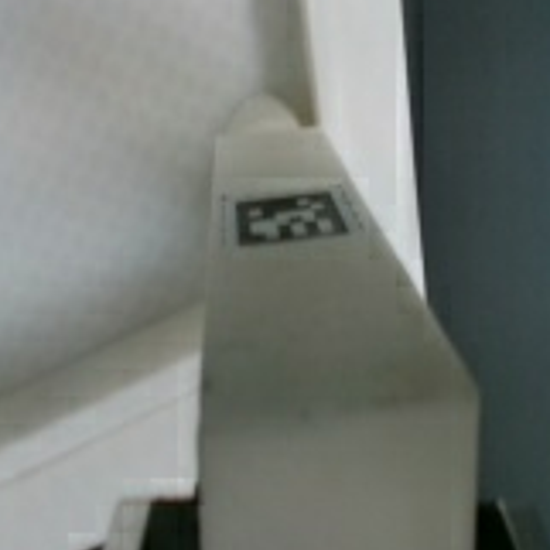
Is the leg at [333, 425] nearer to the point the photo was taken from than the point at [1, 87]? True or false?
True.
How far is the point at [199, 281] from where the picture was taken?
19.7 centimetres.
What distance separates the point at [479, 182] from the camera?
20.2 centimetres.
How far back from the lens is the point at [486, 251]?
20.7 centimetres.
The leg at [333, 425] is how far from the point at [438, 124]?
15.0 centimetres.
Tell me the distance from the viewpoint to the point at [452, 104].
19.5 centimetres.
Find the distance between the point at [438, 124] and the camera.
19.6 centimetres.
